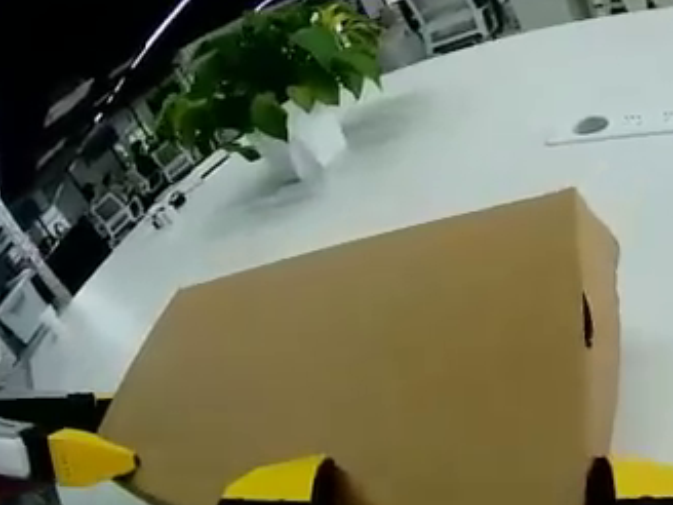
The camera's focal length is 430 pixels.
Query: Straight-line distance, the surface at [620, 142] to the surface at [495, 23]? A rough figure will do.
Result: About 3252 mm.
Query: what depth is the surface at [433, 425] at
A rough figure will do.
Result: I'd say 110 mm.
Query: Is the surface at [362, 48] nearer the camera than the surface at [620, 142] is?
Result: no
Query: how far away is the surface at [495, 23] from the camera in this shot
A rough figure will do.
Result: 2925 mm or so.
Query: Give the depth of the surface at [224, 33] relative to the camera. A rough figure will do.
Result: It's about 544 mm away.
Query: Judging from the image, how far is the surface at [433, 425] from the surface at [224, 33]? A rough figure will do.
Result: About 591 mm apart.
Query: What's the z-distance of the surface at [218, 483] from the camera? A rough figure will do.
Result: Around 141 mm.
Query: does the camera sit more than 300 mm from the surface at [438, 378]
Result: no
